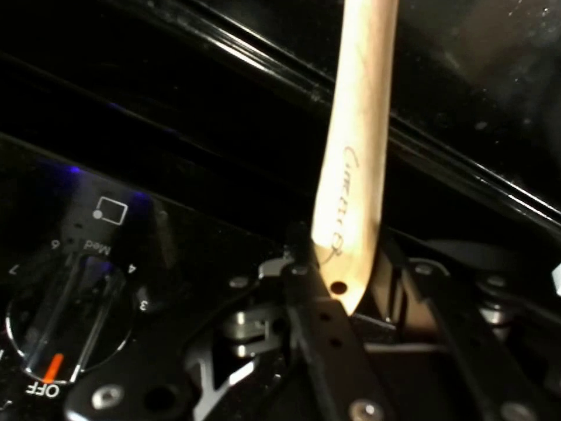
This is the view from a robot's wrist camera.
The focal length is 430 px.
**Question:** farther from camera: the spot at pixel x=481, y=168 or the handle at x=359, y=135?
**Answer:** spot at pixel x=481, y=168

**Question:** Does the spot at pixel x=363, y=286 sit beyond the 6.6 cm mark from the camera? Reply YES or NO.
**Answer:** YES

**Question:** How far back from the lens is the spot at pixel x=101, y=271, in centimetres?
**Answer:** 17

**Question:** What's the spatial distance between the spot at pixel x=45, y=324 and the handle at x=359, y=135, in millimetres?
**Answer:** 135

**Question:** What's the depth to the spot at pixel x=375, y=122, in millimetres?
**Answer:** 148

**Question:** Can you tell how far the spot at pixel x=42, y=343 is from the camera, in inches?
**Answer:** 6

